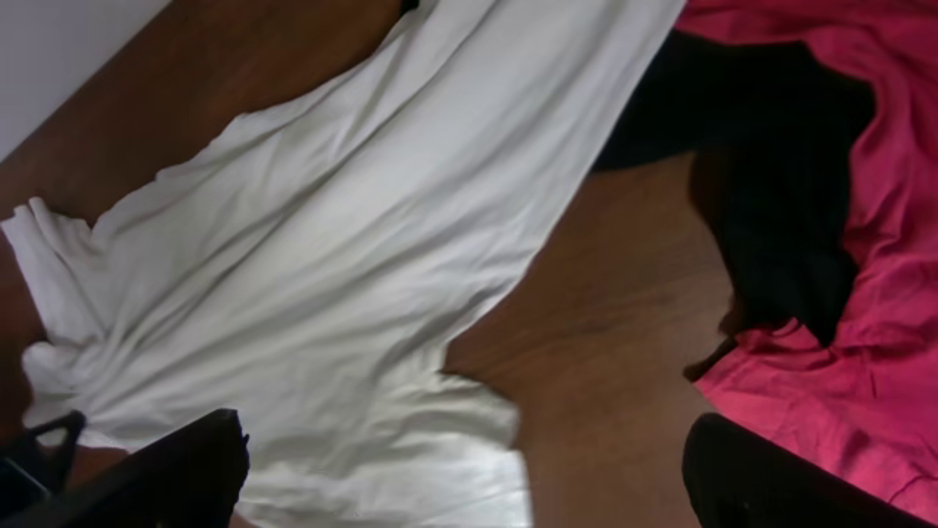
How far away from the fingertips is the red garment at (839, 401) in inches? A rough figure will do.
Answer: Roughly 13 inches.
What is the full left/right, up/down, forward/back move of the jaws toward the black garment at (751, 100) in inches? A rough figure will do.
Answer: The black garment at (751, 100) is 7 inches to the right, 2 inches up and 10 inches forward.
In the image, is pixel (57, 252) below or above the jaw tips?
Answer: In the image, pixel (57, 252) is above the jaw tips.
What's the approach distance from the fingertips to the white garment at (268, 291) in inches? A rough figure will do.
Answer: About 12 inches, forward only.
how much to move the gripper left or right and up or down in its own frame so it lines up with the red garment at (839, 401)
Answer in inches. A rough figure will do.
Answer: Aligning the claw with the red garment at (839, 401) in the gripper's frame takes 9 inches to the right and 5 inches down.
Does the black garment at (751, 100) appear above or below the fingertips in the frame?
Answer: The black garment at (751, 100) appears above the fingertips in the frame.
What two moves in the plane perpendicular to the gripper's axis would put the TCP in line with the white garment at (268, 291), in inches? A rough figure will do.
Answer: To center the white garment at (268, 291) on the tool axis, the gripper moves 7 inches to the left and 5 inches down.
